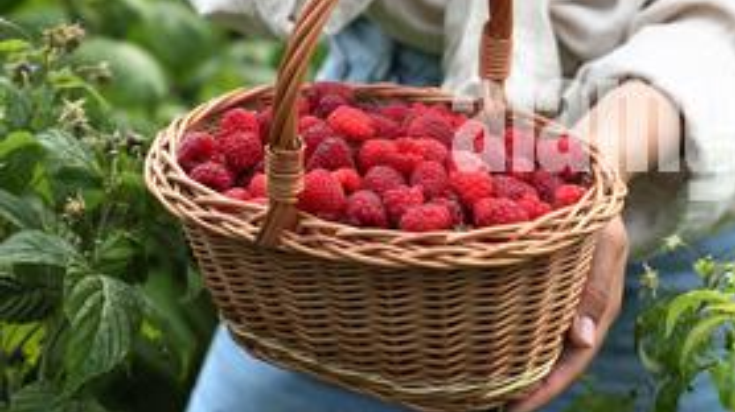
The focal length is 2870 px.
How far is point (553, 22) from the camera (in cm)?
190.9
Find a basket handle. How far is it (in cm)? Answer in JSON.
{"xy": [321, 14], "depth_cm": 154.4}
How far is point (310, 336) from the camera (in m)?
1.626
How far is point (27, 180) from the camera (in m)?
1.737
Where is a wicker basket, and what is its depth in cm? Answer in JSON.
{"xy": [384, 275], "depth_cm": 158.4}
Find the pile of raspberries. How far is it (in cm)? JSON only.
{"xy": [395, 162], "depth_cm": 165.9}
